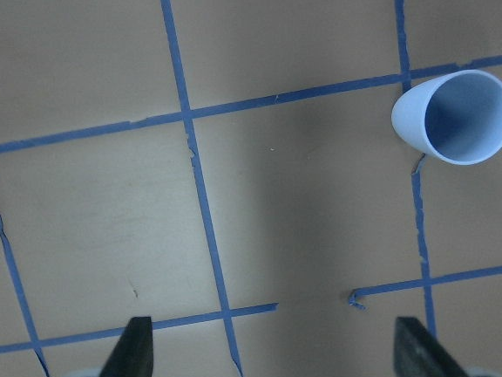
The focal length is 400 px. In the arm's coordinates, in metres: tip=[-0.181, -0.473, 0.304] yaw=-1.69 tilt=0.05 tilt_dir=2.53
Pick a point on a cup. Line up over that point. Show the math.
Cup: at (455, 117)
Spot straight below the gripper: (257, 190)
Error right in the image ≈ 0.214 m
Error up in the image ≈ 0.083 m
Image right, in the arm's axes = (cos(yaw), sin(yaw)) = (cos(-1.69), sin(-1.69)) = (-0.119, -0.993)
Image up, in the arm's axes = (-sin(yaw), cos(yaw)) = (0.993, -0.119)
Move = error right × image right + error up × image up = 0.214 × (-0.119, -0.993) + 0.083 × (0.993, -0.119) = (0.057, -0.222) m
Target = tip + move = (-0.181, -0.473) + (0.057, -0.222) = (-0.124, -0.695) m
Distance to move = √(0.057² + (-0.222)²) = 0.229 m
Lined up before moving (within 0.02 m)? 0.229 ≥ 0.02, so no
